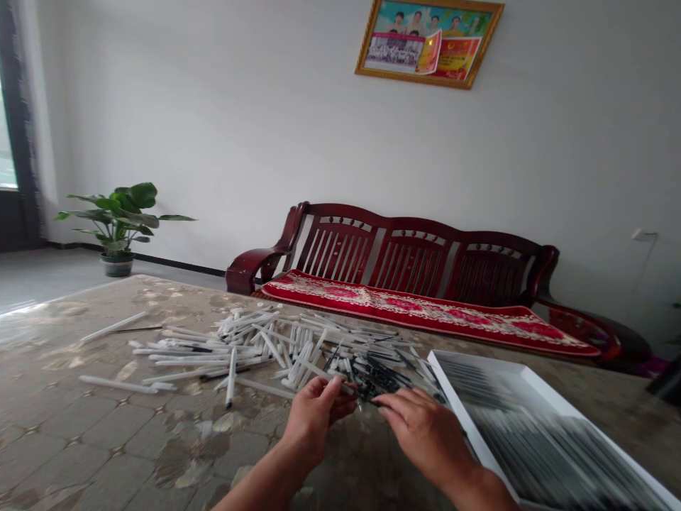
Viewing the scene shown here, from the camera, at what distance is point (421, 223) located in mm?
1498

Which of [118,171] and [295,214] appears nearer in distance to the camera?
[295,214]

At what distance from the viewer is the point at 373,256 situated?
1481 mm

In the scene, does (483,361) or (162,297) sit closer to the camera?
(483,361)

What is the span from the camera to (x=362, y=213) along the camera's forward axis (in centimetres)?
146.8

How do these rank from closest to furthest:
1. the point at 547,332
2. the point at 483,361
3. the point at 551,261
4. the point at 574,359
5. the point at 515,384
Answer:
1. the point at 515,384
2. the point at 483,361
3. the point at 574,359
4. the point at 547,332
5. the point at 551,261

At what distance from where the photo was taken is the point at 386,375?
0.481 metres

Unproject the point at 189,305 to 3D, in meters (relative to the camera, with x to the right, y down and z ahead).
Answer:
(-0.415, 0.181, 0.619)

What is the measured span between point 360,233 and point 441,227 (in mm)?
551

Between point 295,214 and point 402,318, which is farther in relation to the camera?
point 295,214

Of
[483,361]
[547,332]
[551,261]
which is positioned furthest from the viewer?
[551,261]

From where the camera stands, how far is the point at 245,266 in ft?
3.241

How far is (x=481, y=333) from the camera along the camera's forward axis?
1.006m

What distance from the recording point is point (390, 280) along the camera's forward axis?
4.907 feet

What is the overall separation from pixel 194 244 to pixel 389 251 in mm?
1460

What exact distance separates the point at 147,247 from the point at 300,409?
6.094 ft

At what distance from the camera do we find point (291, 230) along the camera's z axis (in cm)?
147.7

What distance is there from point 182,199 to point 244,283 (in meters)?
1.170

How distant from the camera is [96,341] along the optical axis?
0.449 metres

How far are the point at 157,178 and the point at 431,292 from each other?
2198mm

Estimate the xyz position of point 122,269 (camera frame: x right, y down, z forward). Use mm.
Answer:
(-1525, 128, 1574)

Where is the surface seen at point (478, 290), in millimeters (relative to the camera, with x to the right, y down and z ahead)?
(924, 314, 1497)

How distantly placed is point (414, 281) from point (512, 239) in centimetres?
75.3
